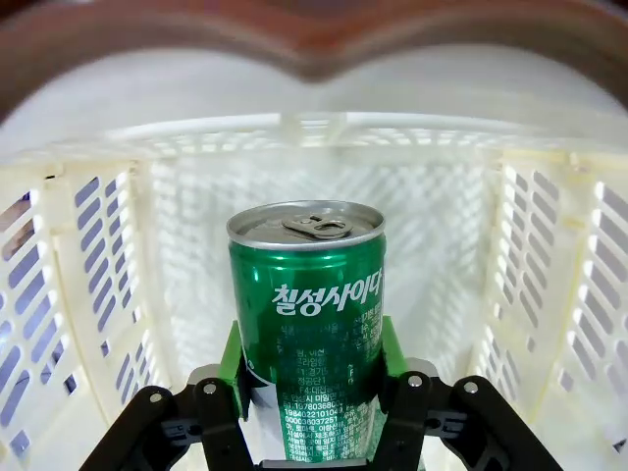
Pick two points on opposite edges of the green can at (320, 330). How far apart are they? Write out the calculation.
True size ≈ 4.7 cm
Opposite edges: (241, 335), (381, 327)
Apparent size = sqrt((381 - 241)^2 + (335 - 327)^2) = 140 px
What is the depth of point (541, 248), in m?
0.159
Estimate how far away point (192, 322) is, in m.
0.238
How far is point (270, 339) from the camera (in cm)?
10.6
